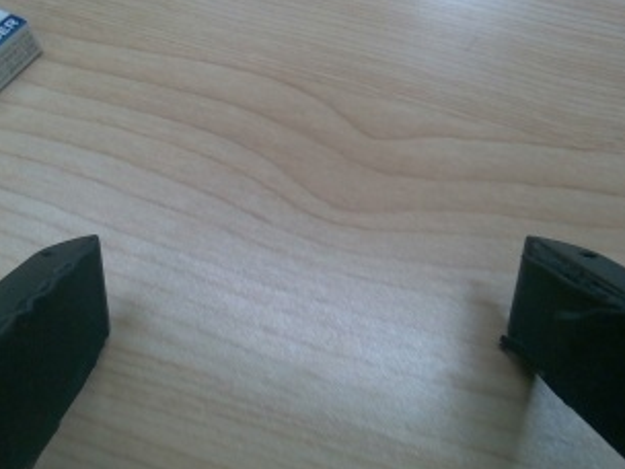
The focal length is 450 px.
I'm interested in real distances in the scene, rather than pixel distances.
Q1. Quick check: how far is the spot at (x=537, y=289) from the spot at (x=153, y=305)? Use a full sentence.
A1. The segment joining the spot at (x=537, y=289) and the spot at (x=153, y=305) has a length of 7.7 cm.

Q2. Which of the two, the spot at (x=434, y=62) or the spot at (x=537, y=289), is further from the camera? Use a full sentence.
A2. Between the spot at (x=434, y=62) and the spot at (x=537, y=289), the one lying at greater depth is the spot at (x=434, y=62).

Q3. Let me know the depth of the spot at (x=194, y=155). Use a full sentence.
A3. Relative to the camera, the spot at (x=194, y=155) sits at a depth of 11.8 cm.

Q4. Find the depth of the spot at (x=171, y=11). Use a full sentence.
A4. The z-distance from the camera to the spot at (x=171, y=11) is 14.3 cm.

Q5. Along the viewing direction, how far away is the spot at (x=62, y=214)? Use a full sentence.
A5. Seen from the camera, the spot at (x=62, y=214) lies at a depth of 10.7 cm.

